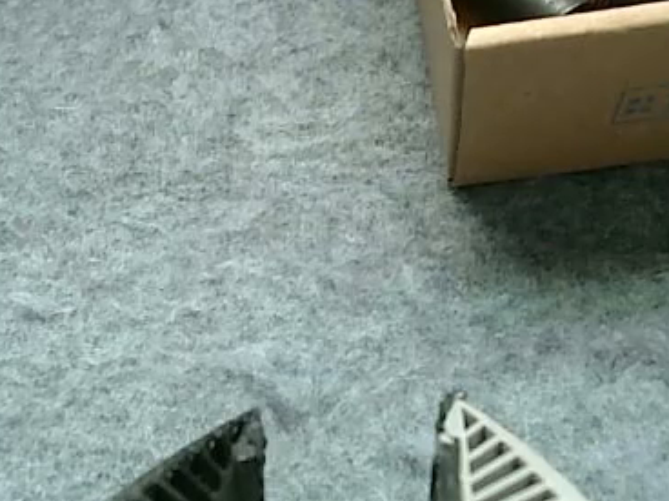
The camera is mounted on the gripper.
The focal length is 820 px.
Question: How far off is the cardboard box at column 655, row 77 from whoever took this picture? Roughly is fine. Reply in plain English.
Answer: Along the camera's viewing axis, the cardboard box at column 655, row 77 is 0.16 meters out.

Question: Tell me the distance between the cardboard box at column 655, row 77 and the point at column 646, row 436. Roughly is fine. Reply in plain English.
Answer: The cardboard box at column 655, row 77 and the point at column 646, row 436 are 0.07 meters apart.

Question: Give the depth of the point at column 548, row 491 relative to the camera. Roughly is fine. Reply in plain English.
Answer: The camera is separated from the point at column 548, row 491 by 0.11 meters.

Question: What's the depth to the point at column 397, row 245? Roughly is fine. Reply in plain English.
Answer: The depth at the point at column 397, row 245 is 0.19 meters.

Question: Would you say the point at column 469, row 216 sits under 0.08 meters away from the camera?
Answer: no

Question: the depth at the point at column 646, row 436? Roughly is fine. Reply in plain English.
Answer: Seen from the camera, the point at column 646, row 436 lies at a depth of 0.17 meters.

